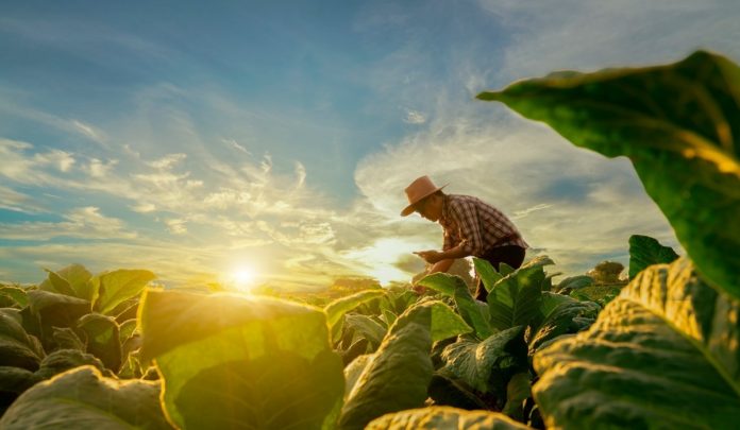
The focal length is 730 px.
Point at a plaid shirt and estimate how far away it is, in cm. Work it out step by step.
Position in the image: (476, 225)
Endpoints: (442, 213), (528, 245)
Apparent size = √((528 - 442)² + (245 - 213)²) = 92 px
True size ≈ 57.7 cm
Distance from the camera = focal length × true size / apparent size = 730 × 57.7 / 92 = 457.8 cm
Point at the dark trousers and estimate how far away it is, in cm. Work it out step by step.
Position in the image: (498, 259)
Endpoints: (475, 298), (516, 245)
Apparent size = √((516 - 475)² + (298 - 245)²) = 67 px
True size ≈ 40.7 cm
Distance from the camera = focal length × true size / apparent size = 730 × 40.7 / 67 = 443.4 cm
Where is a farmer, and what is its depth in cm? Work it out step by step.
Position in the image: (465, 229)
Endpoints: (405, 190), (520, 264)
Apparent size = √((520 - 405)² + (264 - 190)²) = 137 px
True size ≈ 86.1 cm
Distance from the camera = focal length × true size / apparent size = 730 × 86.1 / 137 = 458.8 cm
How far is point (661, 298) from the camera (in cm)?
153.4
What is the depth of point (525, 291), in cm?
208.9
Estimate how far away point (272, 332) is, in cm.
158.8
